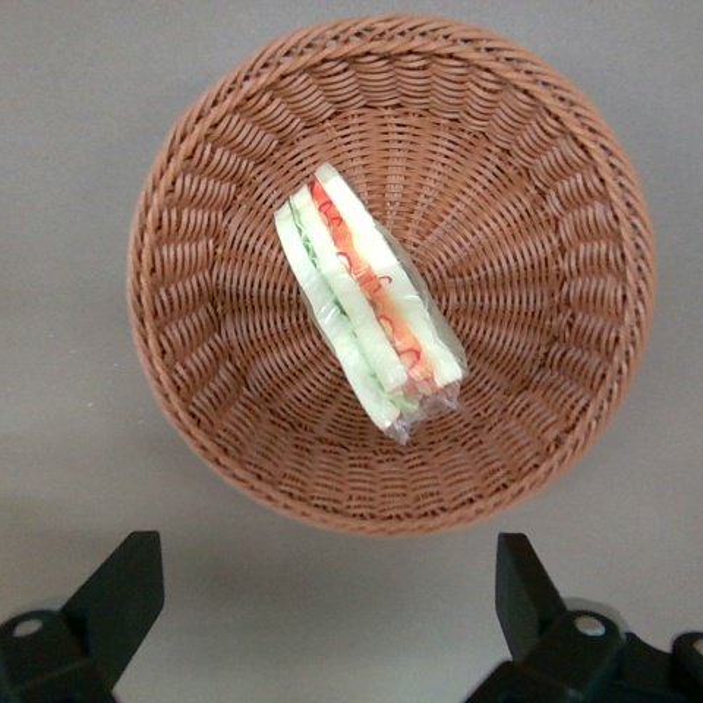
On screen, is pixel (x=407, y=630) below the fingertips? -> Yes.
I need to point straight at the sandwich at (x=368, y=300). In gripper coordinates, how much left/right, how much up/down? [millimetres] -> Go 9 mm right and 61 mm up.
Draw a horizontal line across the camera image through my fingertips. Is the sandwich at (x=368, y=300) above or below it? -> In the camera image, the sandwich at (x=368, y=300) is above the fingertips.
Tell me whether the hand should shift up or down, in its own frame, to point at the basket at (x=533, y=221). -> The gripper should go up.
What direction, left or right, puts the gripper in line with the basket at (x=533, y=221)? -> Right, that's it.
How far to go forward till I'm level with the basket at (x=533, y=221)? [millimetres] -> That'd be 196 mm.
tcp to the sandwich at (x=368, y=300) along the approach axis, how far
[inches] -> I'd say 4.7 in.
